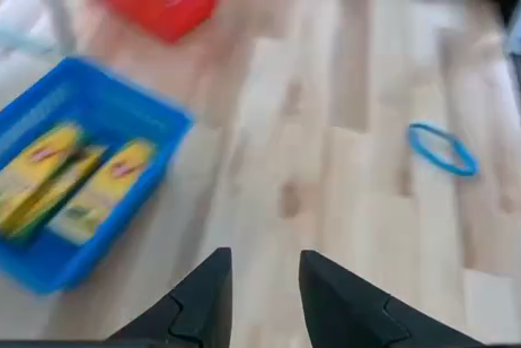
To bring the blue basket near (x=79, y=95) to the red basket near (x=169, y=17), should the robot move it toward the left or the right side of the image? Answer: right
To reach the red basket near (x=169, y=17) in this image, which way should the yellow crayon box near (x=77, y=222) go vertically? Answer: up
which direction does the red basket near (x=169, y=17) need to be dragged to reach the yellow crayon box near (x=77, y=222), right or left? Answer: left
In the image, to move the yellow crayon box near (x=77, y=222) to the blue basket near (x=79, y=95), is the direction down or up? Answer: up
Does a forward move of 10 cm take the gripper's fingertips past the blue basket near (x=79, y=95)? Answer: No.
